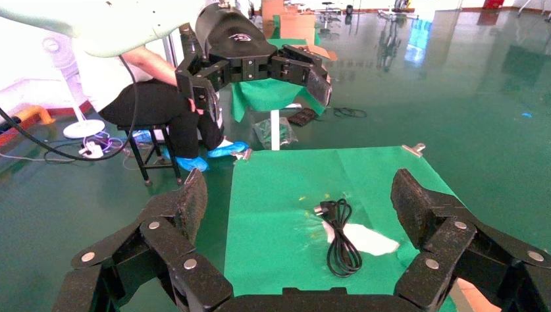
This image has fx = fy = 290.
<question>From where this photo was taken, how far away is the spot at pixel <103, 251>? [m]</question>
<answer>0.09 meters.</answer>
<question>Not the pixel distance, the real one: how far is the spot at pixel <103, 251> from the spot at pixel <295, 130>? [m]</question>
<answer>2.21 meters.</answer>
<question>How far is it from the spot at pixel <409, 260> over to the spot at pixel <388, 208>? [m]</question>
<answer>0.16 meters.</answer>
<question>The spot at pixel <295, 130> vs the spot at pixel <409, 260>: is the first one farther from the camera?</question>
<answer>Yep.</answer>
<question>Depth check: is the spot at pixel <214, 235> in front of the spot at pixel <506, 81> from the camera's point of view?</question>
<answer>Yep.</answer>
